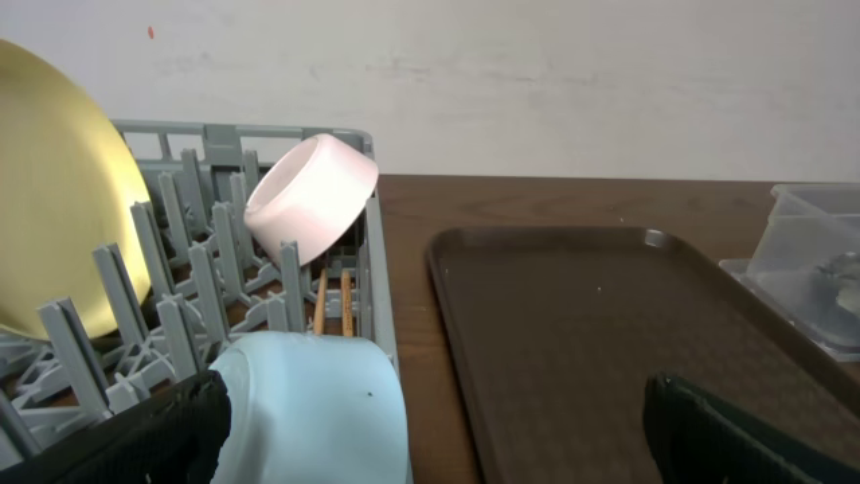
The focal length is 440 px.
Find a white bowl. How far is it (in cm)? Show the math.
Pixel: (312, 194)
Endpoints: (262, 245), (356, 151)
Size in pixels = √((356 − 262)² + (245 − 151)²) = 133 px
Physical size ≈ 10.2 cm
Distance from the camera = focal length × physical size ÷ size in pixels = 440 × 10.2 ÷ 133 = 33.7 cm
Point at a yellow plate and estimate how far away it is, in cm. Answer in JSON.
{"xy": [73, 186], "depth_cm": 30.2}
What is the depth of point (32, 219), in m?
0.276
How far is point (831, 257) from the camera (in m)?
0.366
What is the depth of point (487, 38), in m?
0.538
